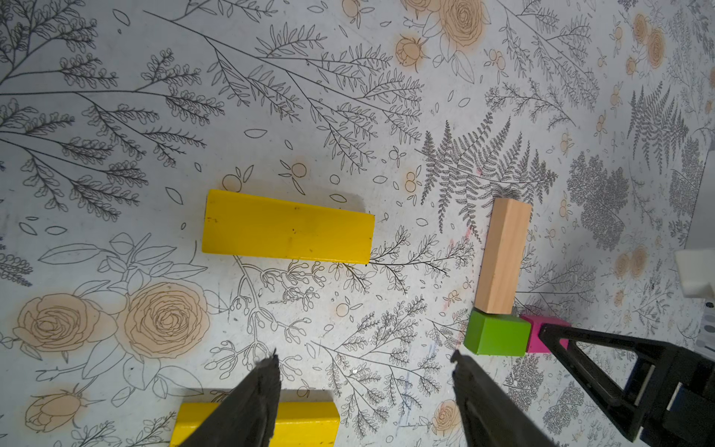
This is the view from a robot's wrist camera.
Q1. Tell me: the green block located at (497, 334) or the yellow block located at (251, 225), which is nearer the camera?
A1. the yellow block

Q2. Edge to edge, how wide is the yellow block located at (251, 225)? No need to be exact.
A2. 1 in

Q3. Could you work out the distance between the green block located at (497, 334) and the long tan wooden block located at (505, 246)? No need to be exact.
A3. 3 in

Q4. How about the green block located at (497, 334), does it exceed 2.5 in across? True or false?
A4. false

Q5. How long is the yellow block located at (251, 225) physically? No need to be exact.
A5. 3 in

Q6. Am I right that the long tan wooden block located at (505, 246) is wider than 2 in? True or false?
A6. false

